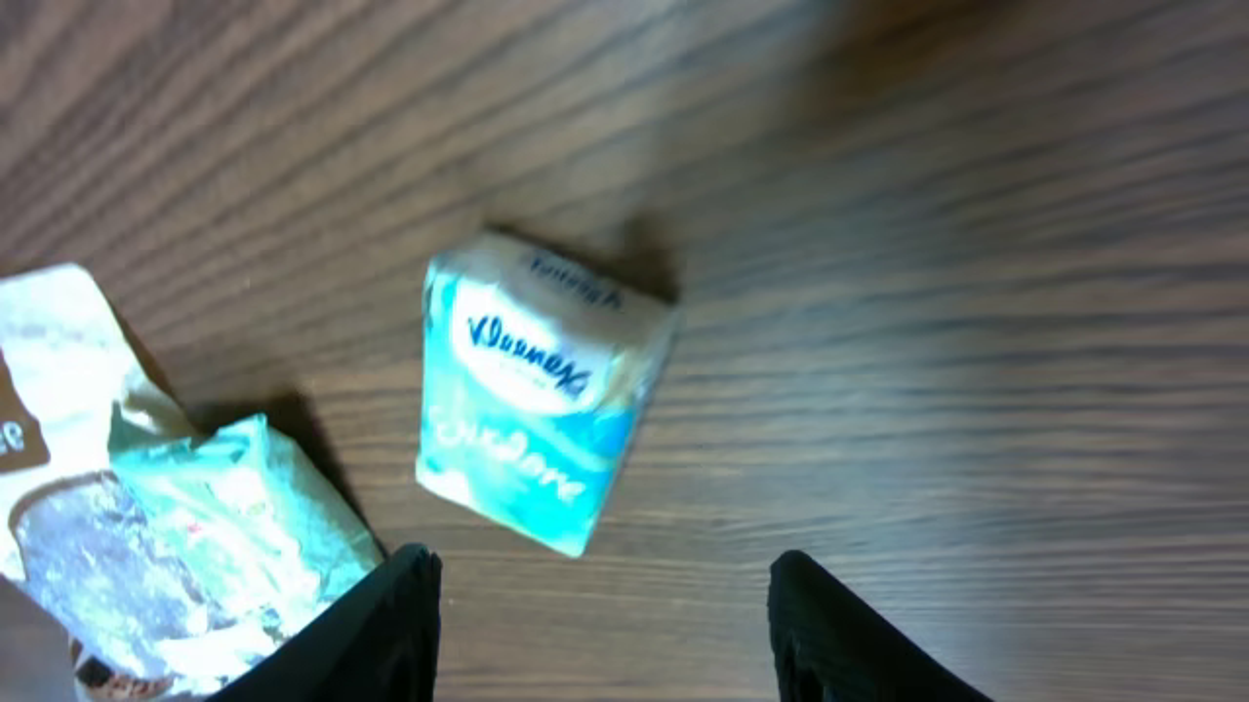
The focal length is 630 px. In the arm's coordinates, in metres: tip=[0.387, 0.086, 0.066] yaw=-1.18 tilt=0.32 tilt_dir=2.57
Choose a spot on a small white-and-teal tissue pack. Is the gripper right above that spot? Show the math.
Small white-and-teal tissue pack: at (549, 340)
Going straight down, the gripper lands at: (699, 329)
Offset right in the image ≈ -0.027 m
Offset up in the image ≈ 0.009 m
Image right, in the arm's axes = (cos(yaw), sin(yaw)) = (cos(-1.18), sin(-1.18)) = (0.381, -0.925)
Image up, in the arm's axes = (-sin(yaw), cos(yaw)) = (0.925, 0.381)
Move = offset right × image right + offset up × image up = -0.027 × (0.381, -0.925) + 0.009 × (0.925, 0.381) = (-0.002, 0.028) m
Goal = tip + move = (0.387, 0.086) + (-0.002, 0.028) = (0.385, 0.114) m
Length of the move = √((-0.002)² + 0.028²) = 0.028 m
Lined up (within 0.02 m)? 0.028 ≥ 0.02, so no
